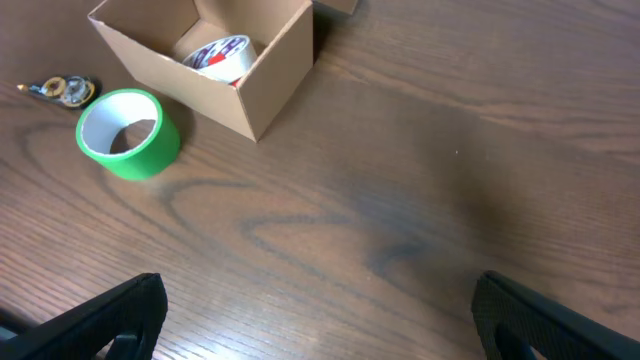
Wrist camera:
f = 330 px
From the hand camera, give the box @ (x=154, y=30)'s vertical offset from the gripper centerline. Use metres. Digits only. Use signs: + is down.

-0.073

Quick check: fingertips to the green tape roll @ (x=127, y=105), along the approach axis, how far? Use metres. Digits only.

0.293

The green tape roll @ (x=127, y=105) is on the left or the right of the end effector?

left

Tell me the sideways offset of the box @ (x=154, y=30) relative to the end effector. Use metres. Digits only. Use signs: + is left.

+0.204

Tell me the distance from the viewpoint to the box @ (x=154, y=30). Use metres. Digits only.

0.399

